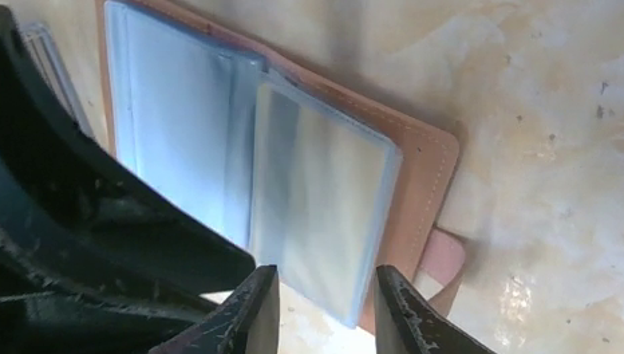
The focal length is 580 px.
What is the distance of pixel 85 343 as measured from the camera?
0.520 feet

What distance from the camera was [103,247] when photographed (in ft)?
0.614

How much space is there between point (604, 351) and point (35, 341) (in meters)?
0.175

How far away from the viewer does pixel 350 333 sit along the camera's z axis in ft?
0.850

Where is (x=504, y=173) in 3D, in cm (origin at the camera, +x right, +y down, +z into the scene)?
(6.0, -0.1, 17.7)

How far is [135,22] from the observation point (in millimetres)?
224

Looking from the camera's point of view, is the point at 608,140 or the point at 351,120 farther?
the point at 351,120

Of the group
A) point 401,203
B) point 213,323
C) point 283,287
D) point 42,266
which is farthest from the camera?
point 283,287

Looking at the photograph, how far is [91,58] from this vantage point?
0.876 feet

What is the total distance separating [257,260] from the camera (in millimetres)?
255

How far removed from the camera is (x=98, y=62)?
266 mm

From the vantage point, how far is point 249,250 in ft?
0.838

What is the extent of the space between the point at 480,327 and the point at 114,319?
0.429ft

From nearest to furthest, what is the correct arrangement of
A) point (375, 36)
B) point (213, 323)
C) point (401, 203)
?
1. point (213, 323)
2. point (375, 36)
3. point (401, 203)

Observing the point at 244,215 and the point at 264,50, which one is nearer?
the point at 264,50

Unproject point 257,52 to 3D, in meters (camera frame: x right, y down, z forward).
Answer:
(-0.019, -0.044, 0.208)

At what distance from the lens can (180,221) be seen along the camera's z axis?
0.192 m

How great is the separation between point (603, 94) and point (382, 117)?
6.8 centimetres

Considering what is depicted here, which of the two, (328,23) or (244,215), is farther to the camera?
(244,215)

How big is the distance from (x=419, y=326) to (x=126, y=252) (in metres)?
0.122

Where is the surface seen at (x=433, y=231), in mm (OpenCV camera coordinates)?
(43, 19, 203)

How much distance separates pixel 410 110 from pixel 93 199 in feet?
0.335

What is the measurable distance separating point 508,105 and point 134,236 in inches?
4.84
